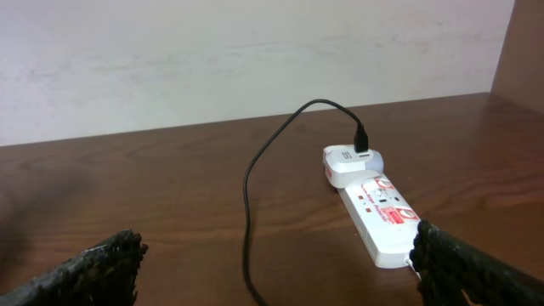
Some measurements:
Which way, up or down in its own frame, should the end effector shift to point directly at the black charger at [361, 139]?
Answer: Down.
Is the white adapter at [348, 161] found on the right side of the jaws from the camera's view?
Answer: Yes.
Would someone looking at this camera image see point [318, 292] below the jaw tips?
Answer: Yes.
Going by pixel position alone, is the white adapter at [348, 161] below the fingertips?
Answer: No.
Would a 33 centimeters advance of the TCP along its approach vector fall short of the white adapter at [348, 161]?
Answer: No.
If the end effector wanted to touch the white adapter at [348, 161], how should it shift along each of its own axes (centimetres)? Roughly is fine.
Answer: Right by 10 centimeters, then down by 8 centimeters, then forward by 23 centimeters.
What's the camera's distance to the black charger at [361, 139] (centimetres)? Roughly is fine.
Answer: 34 centimeters.
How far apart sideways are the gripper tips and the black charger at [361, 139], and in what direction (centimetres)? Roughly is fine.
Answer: Right by 11 centimeters.
